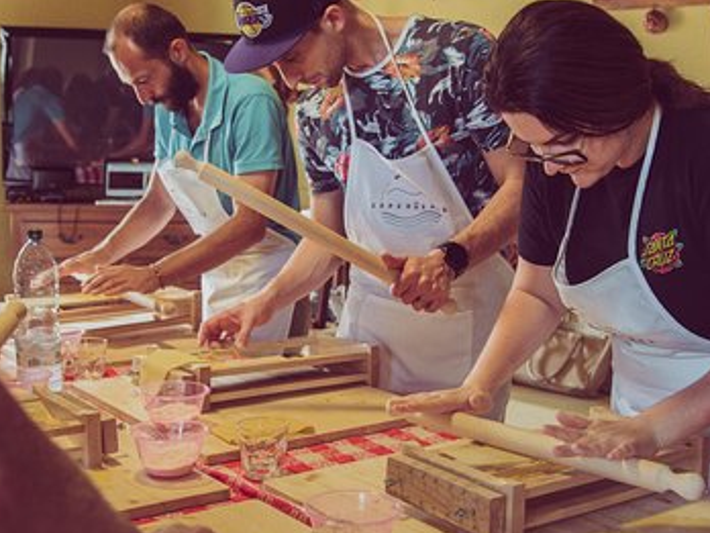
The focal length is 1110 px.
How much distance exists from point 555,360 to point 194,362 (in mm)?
2450

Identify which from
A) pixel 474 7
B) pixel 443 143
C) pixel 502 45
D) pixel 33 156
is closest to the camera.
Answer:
pixel 502 45

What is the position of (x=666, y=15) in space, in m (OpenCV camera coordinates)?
(1.31, -1.06, 4.72)

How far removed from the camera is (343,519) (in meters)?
1.69

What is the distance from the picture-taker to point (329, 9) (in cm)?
280

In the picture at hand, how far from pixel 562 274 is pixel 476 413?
1.13ft

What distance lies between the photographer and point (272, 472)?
2.04m

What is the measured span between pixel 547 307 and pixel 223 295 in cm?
165

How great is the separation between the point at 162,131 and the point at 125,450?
190 cm

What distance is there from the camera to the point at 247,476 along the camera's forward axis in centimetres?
205

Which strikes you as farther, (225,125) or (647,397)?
(225,125)

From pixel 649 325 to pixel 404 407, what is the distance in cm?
53

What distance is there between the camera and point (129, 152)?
6.99 metres

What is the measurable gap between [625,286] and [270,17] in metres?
1.12

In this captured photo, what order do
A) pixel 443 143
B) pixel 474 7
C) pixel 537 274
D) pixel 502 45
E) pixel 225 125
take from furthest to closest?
pixel 474 7 > pixel 225 125 > pixel 443 143 > pixel 537 274 > pixel 502 45

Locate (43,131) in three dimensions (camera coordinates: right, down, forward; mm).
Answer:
(-1899, -821, 6804)

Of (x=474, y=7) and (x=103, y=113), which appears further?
(x=103, y=113)

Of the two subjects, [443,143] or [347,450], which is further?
[443,143]

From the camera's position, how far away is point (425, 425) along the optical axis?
2.25 metres

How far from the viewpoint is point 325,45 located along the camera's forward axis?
2840 millimetres

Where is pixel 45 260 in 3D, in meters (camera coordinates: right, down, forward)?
(-1.26, -0.02, 4.54)

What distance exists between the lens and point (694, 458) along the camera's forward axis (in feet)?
6.63

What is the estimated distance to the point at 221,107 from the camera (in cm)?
353
